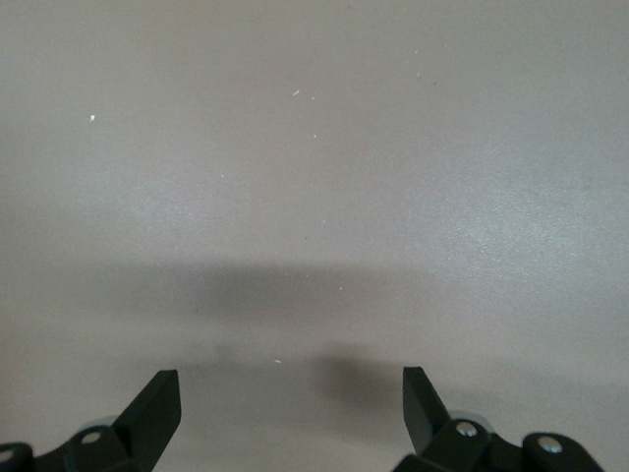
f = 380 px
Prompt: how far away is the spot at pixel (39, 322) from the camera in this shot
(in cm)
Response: 24.5

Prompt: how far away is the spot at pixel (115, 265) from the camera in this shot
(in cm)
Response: 23.7

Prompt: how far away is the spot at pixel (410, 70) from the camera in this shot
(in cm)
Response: 20.9

